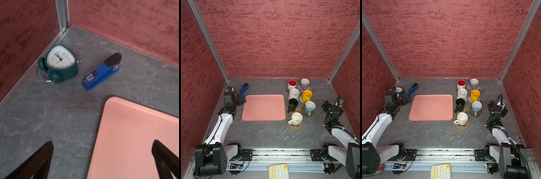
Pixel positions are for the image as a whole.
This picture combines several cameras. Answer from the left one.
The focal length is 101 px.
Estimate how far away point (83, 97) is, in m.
0.30
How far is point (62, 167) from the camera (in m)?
0.22
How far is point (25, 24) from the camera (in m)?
0.29
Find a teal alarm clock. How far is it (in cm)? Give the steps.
Pixel: (59, 62)
Endpoints: (45, 73), (74, 55)
Apparent size = √((74 - 45)² + (73 - 55)²) = 34 px
Physical size ≈ 9.2 cm
Distance from the camera = focal length × physical size / apparent size = 101 × 9.2 / 34 = 27.3 cm
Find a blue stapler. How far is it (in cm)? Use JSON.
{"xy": [100, 72], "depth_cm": 29.6}
